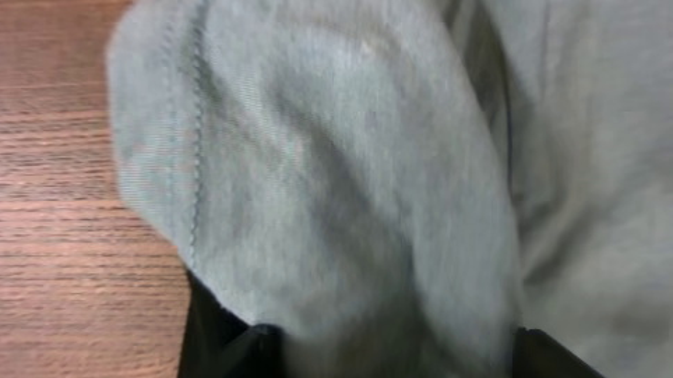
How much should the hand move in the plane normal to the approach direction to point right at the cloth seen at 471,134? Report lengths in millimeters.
Right 16 mm, up 41 mm.

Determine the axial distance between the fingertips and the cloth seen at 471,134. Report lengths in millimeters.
19 mm.

